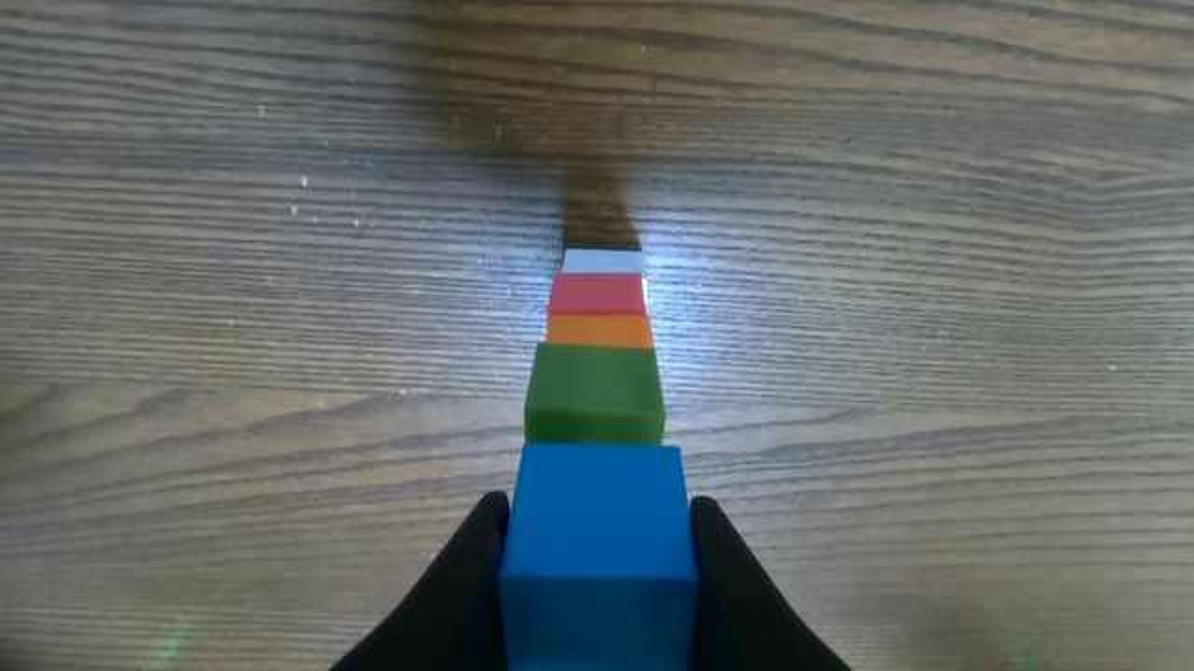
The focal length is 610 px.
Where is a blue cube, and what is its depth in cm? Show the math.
Location: (599, 565)
Edges: (504, 557), (693, 557)
Size in pixels = 693 − 504 = 189 px
True size ≈ 2.5 cm
Depth = focal length × true size / size in pixels = 610 × 2.5 / 189 = 8.1 cm
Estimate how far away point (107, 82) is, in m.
0.182
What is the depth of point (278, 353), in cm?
22.1
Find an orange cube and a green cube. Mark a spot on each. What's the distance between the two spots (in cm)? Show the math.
Orange cube: pixel (573, 328), depth ≈ 14.7 cm
Green cube: pixel (594, 397), depth ≈ 12.1 cm
Gap across the image ≈ 1.5 cm
Depth gap = 14.7 − 12.1 = 2.6 cm
Distance = √(gap across the image² + depth gap²) = √(1.5² + 2.6²) = 3.0 cm
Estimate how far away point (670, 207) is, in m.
0.197
